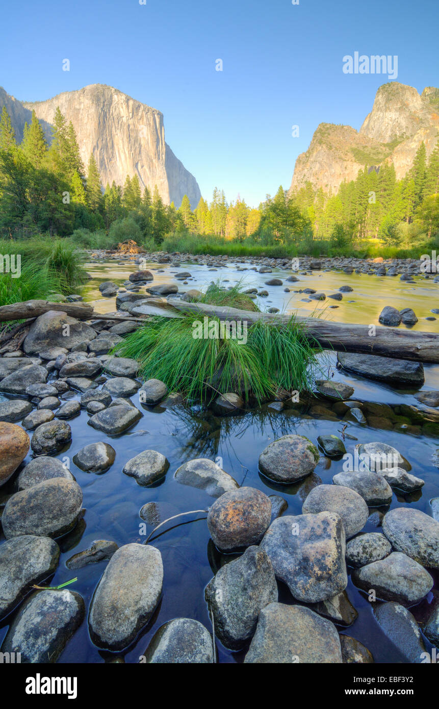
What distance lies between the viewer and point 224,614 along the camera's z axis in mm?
1414

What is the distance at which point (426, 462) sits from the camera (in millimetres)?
2596

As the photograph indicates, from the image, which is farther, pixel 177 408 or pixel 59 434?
pixel 177 408

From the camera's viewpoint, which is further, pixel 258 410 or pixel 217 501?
pixel 258 410

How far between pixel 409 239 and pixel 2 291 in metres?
39.0

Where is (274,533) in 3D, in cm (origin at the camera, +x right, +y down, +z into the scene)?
(28, 91, 172)

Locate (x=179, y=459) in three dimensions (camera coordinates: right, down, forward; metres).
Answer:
(-0.31, 0.81, 2.59)

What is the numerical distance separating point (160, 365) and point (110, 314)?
7.44 ft

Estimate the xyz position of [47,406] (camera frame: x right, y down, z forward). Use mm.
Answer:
(-1629, 491, 3197)

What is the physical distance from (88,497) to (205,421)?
131cm

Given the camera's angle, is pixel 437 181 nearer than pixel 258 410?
No

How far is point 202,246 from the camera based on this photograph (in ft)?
93.7

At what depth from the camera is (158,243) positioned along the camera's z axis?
122ft

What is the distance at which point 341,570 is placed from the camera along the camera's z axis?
154 cm

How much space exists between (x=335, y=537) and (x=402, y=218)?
64782mm

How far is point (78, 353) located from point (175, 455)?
8.09ft

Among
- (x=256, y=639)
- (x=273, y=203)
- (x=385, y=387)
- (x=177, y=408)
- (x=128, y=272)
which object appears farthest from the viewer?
(x=273, y=203)

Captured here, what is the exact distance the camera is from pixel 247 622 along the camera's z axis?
4.57 ft

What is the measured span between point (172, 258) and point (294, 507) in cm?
2434

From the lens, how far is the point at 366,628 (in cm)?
145

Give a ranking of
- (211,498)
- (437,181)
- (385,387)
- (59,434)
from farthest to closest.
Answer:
(437,181)
(385,387)
(59,434)
(211,498)

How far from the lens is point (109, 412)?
2971 millimetres

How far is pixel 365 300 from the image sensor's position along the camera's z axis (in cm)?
1005
